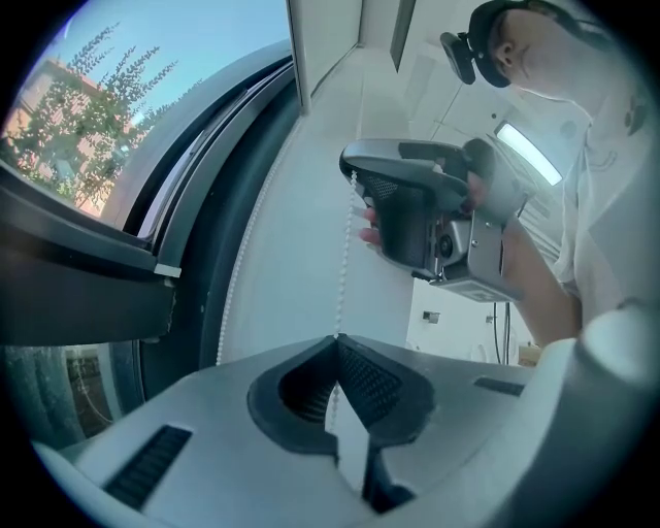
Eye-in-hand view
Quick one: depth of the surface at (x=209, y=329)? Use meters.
about 0.141 m
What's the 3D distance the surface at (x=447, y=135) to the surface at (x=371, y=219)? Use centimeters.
about 200.5 cm
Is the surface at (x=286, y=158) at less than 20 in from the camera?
yes
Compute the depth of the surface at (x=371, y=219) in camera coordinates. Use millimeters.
about 143 mm
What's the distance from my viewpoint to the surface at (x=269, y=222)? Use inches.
about 7.7 in
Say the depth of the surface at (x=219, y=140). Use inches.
about 5.3 in
